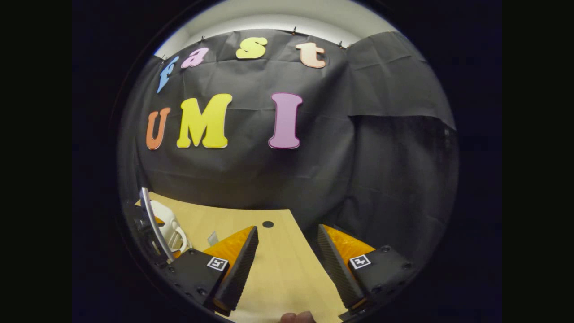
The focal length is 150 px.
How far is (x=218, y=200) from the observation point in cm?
77.1

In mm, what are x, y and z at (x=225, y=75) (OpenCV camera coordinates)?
(-358, -655, 607)

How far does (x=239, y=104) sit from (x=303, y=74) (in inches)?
17.11

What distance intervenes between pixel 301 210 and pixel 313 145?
448 mm

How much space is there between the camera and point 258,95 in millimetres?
679

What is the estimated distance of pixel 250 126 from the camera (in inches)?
28.07

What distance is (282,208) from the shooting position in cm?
85.3

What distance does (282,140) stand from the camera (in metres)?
0.755

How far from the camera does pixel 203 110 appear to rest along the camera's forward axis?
638 mm

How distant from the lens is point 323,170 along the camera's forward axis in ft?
2.796

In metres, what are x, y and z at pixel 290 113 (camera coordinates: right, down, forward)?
(0.018, -0.372, 0.728)

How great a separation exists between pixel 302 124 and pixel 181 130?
0.689 m

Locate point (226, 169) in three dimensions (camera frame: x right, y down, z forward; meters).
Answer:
(-0.321, -0.034, 0.731)

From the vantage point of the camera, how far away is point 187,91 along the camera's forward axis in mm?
578

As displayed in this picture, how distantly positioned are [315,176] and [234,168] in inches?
18.06

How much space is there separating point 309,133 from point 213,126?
1.743 feet

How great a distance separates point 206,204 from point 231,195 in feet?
0.590

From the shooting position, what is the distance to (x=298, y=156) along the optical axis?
803mm
